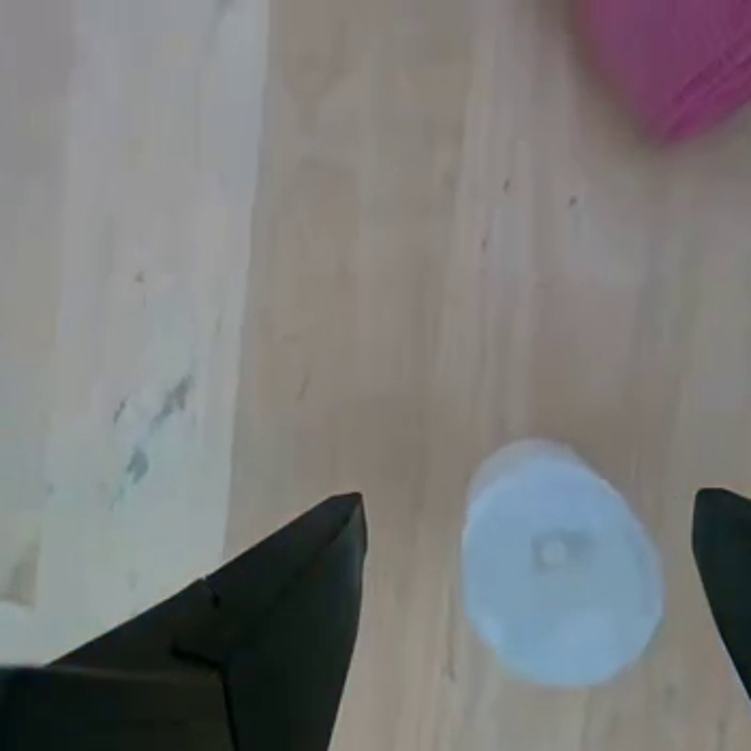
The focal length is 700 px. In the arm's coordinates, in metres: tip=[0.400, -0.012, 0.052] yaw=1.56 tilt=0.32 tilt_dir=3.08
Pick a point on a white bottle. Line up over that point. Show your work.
White bottle: at (559, 555)
Where the gripper would land: (531, 513)
Offset right in the image ~ 0.004 m
Offset up in the image ~ -0.005 m
Image right, in the arm's axes = (cos(yaw), sin(yaw)) = (cos(1.56), sin(1.56)) = (0.011, 1.000)
Image up, in the arm's axes = (-sin(yaw), cos(yaw)) = (-1.000, 0.011)
Move = offset right * image right + offset up * image up = 0.004 * (0.011, 1.000) + (-0.005) * (-1.000, 0.011) = (0.005, 0.004) m
Goal = tip + move = (0.400, -0.012) + (0.005, 0.004) = (0.405, -0.008) m
Distance to move = sqrt(0.005**2 + 0.004**2) = 0.006 m
Lined up to begin with (within 0.02 m)? 0.006 < 0.02, so yes
